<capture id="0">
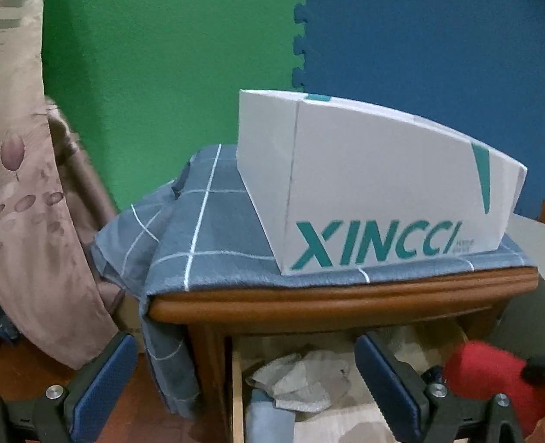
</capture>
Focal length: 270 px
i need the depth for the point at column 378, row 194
0.163 m

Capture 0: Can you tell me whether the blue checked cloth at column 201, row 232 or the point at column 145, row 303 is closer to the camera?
The point at column 145, row 303

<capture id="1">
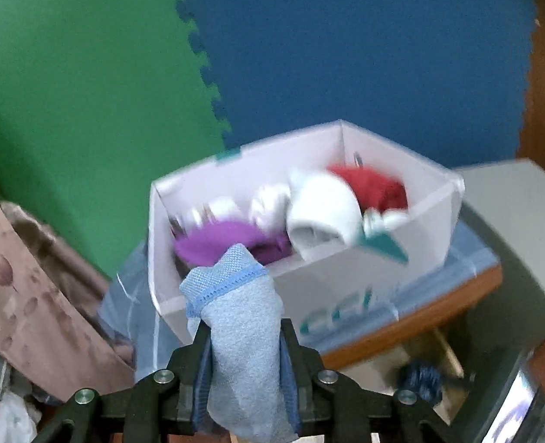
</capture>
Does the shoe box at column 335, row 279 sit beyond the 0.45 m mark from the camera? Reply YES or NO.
NO

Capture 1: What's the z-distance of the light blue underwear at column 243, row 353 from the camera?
0.097 m

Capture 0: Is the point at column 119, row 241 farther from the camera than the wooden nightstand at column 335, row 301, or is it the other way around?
The point at column 119, row 241

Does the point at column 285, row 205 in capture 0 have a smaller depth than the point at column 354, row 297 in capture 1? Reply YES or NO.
YES

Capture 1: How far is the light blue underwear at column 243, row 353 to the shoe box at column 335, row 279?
0.114 m

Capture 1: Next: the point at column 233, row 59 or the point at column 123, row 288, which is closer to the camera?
The point at column 233, row 59

